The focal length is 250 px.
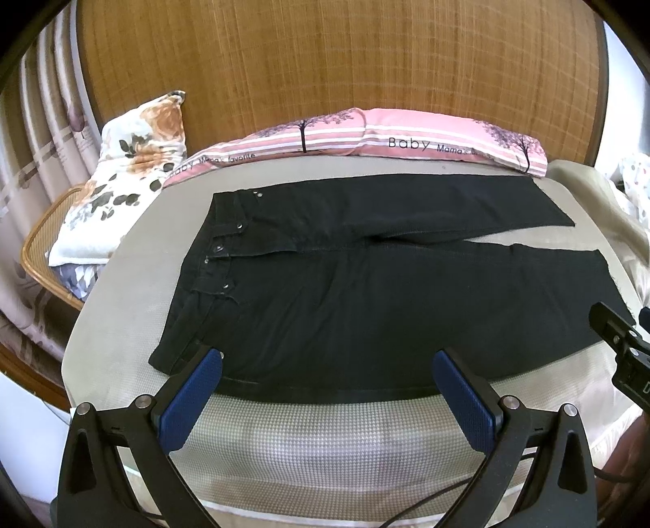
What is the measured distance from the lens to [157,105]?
0.583 m

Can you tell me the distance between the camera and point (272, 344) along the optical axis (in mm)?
259

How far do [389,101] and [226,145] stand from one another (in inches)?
18.28

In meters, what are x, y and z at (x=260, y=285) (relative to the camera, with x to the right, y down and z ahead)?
(-0.087, 0.015, 0.324)

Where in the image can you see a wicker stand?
[36, 260]

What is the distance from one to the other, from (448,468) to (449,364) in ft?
0.605

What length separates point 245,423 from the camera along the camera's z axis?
202 mm

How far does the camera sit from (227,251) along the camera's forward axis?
1.153 feet

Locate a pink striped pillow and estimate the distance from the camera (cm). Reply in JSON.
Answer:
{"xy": [386, 135], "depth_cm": 46.6}

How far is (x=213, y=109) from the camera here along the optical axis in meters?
0.663

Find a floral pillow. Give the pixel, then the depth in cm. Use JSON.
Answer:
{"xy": [121, 174], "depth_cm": 60.4}

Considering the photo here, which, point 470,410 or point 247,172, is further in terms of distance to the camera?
point 247,172

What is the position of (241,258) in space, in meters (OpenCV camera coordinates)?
(-0.120, -0.023, 0.344)

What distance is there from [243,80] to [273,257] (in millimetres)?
642

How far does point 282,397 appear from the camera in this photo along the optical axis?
8.55 inches

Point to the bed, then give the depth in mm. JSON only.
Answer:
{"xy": [325, 438], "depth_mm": 190}

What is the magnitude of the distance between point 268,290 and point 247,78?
68.6 centimetres

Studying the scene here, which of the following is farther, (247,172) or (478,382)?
(247,172)

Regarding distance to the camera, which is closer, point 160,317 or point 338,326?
point 338,326

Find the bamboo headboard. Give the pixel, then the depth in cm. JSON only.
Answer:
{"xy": [325, 61], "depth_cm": 48.7}

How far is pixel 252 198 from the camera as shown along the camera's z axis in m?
0.423

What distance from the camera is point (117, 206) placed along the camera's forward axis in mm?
553
